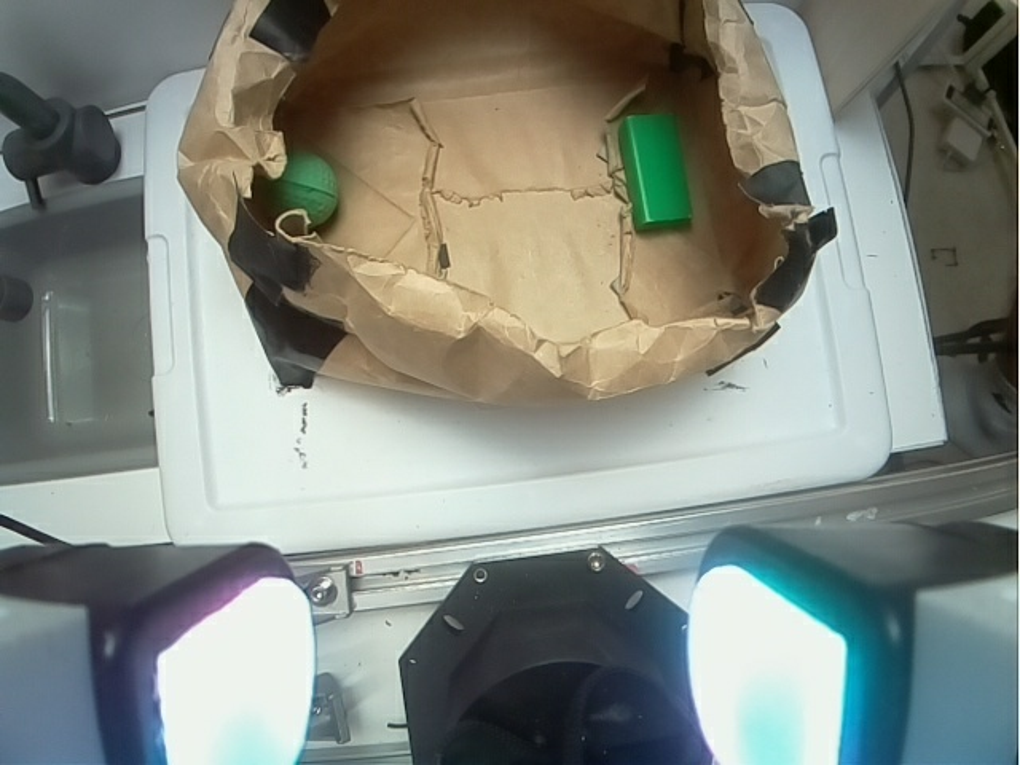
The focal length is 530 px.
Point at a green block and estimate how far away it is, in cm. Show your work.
Pixel: (649, 136)
Endpoints: (625, 176), (685, 165)
Apparent size = sqrt((685 - 625)^2 + (176 - 165)^2) = 61 px
Real size ≈ 3.3 cm
Distance from the camera = focal length * real size / apparent size = 530 * 3.3 / 61 = 28.7 cm
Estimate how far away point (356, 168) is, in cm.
30.2
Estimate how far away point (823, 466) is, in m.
0.284
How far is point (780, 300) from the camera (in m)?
0.198
